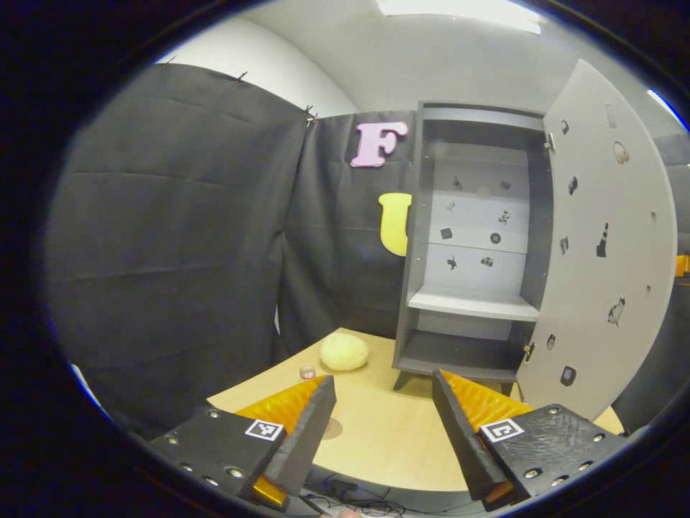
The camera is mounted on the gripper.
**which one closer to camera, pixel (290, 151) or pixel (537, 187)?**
pixel (537, 187)

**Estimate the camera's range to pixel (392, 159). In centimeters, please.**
105.8

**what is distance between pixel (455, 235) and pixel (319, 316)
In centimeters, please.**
82.3

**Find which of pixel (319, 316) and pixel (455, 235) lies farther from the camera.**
pixel (319, 316)

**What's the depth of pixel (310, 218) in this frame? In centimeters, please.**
119.6

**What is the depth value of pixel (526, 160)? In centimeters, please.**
60.9

